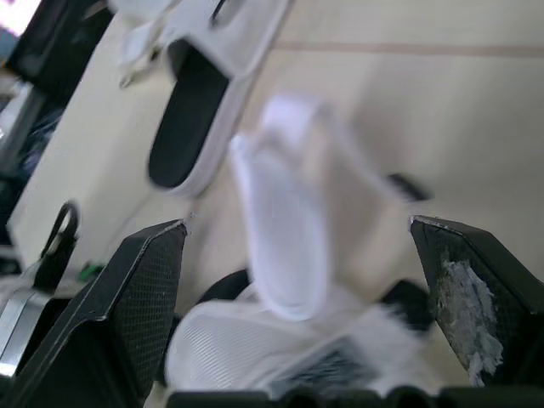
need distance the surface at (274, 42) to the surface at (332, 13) 58 mm
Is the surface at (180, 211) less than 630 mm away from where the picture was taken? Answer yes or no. yes
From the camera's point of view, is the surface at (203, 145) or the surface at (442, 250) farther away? the surface at (203, 145)
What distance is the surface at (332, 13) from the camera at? 269 mm
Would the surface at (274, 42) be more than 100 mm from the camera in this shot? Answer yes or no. yes
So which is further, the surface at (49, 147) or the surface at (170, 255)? the surface at (49, 147)
